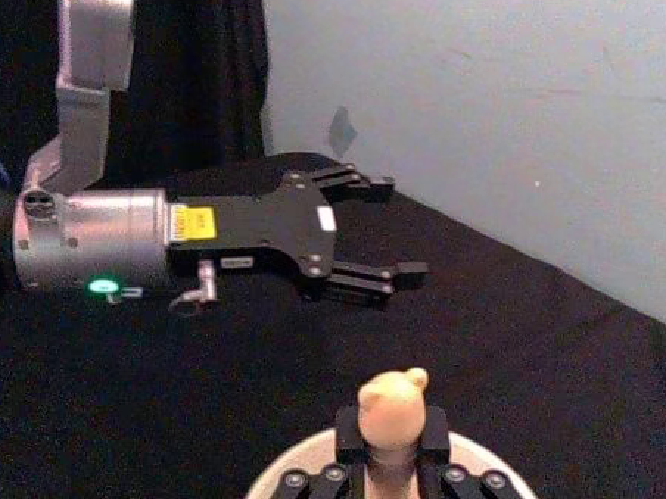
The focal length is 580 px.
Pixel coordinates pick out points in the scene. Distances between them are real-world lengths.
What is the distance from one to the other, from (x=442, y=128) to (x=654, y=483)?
424mm

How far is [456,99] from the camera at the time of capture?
0.620 m

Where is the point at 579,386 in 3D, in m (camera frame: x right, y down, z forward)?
(0.179, 0.099, 0.411)

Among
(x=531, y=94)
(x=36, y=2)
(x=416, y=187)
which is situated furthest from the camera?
(x=36, y=2)

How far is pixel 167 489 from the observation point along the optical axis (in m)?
0.335

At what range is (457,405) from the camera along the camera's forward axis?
1.307 feet

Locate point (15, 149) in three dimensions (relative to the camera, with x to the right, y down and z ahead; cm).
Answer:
(-45.3, -14.4, 84.7)

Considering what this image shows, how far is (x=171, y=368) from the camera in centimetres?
43.2

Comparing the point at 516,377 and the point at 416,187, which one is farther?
the point at 416,187

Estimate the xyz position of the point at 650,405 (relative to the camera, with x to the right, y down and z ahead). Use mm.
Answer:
(221, 109, 391)

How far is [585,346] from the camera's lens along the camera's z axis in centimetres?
45.1

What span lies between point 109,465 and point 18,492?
0.156 ft

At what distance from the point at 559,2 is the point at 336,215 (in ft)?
1.062

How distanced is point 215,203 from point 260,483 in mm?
163

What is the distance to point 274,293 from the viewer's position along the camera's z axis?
525 mm

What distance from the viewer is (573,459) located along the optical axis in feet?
1.159

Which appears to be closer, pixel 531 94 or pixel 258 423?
pixel 258 423

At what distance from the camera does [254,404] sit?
15.74 inches

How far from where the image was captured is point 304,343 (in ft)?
1.516

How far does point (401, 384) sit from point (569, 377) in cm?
32.9

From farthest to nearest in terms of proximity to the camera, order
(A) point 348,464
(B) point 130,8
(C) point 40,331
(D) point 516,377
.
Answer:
(C) point 40,331
(D) point 516,377
(B) point 130,8
(A) point 348,464

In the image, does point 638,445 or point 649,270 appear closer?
point 638,445

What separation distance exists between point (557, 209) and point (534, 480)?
290 mm
